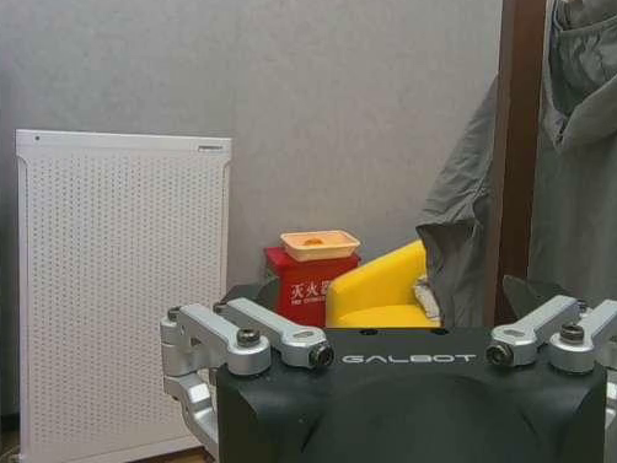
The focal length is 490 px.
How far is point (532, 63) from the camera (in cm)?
53.5
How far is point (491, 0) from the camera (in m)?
2.385
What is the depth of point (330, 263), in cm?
193.4
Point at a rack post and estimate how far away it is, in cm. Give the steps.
Pixel: (522, 23)
Edge pixels: (498, 98), (538, 100)
Span in pixels = √((538 - 498)² + (100 - 98)²) = 40 px
Physical span ≈ 4.5 cm
Depth = focal length · physical span / span in pixels = 490 · 4.5 / 40 = 55.1 cm
